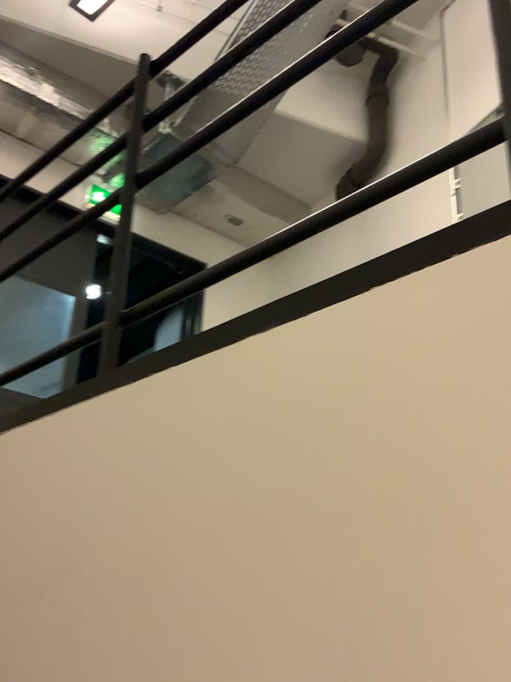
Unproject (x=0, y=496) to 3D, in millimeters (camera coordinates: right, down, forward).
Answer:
(-561, 342, 1603)

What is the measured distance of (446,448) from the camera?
0.85 metres

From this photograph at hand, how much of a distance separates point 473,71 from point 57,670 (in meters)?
3.97

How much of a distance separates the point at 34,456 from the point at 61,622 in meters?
0.40

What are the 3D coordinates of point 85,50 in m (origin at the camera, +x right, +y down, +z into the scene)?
(-1.09, -1.87, 4.72)

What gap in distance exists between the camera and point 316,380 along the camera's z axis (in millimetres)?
1043

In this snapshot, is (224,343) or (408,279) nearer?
(408,279)

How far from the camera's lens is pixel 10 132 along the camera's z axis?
494cm

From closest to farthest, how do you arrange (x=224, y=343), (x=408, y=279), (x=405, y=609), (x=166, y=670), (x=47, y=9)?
(x=405, y=609), (x=408, y=279), (x=166, y=670), (x=224, y=343), (x=47, y=9)

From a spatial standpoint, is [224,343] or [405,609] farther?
[224,343]

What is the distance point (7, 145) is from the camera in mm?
4983

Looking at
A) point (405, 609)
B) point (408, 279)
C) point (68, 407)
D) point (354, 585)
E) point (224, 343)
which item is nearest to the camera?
point (405, 609)

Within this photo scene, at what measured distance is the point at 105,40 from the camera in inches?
185

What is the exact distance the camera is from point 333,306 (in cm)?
108

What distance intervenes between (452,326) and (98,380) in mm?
825

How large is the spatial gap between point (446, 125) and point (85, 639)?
3906 mm

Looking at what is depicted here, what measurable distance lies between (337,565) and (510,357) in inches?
13.0

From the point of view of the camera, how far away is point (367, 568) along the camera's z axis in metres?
0.87

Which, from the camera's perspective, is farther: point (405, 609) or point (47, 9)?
point (47, 9)

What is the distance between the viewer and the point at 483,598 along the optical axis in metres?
0.75

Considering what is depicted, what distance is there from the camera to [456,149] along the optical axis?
39.2 inches

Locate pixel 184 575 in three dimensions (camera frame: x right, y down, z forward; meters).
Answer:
(-0.11, 0.35, 1.09)

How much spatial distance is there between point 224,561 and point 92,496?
401 millimetres
